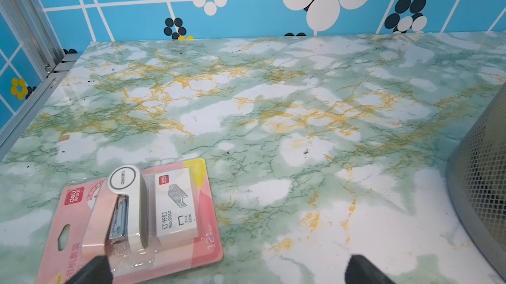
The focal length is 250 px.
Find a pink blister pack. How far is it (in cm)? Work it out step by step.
Position in the image: (154, 228)
Edge pixels: (45, 246), (213, 204)
Size in pixels = sqrt((213 - 45)^2 + (246 - 204)^2) = 173 px
Physical size: about 13.7 cm
Distance = focal length * physical size / size in pixels = 250 * 13.7 / 173 = 19.8 cm
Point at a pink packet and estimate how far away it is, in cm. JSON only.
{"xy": [166, 259], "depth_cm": 18.5}
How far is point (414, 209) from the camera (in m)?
0.217
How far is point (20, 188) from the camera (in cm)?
23.5
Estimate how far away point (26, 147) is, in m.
0.271
